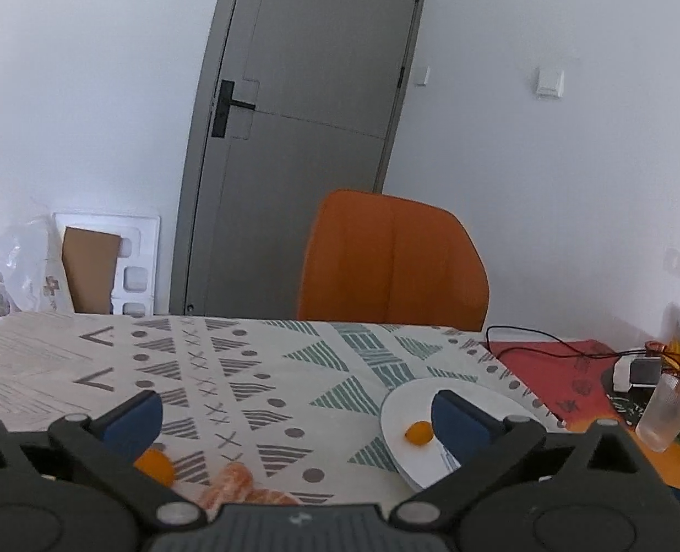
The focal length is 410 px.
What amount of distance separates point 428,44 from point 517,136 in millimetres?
731

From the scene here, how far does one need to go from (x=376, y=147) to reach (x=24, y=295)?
63.12 inches

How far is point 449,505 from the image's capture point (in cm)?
6.1

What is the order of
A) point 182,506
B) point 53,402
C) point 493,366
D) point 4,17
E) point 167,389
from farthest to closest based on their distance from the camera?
point 4,17, point 493,366, point 167,389, point 53,402, point 182,506

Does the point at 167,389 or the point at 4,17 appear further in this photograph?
the point at 4,17

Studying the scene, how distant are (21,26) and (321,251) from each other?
4.996ft

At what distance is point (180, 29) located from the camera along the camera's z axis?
1296mm

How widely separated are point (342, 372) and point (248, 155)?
1333 millimetres

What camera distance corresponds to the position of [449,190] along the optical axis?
1.47 meters

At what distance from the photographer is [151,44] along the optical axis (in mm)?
1275

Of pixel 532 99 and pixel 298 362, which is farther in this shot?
pixel 532 99

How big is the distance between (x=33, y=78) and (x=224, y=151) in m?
0.87

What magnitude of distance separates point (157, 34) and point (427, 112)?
112.9 centimetres

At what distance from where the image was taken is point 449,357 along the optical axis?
0.57m

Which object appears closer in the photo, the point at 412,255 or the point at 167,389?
the point at 167,389

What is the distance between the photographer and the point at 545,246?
3.486ft

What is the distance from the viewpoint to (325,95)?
162.4cm

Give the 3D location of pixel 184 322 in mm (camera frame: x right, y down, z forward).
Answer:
(-197, 58, 491)

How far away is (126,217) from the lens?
1.48m

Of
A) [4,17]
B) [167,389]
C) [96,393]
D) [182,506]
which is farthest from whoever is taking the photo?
[4,17]

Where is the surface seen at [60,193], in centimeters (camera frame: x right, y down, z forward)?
(-110.4, -34.9, 133.7)

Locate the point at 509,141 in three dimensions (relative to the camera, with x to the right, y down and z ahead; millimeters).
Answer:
(553, -436, 1200)

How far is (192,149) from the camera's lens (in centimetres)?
150.0
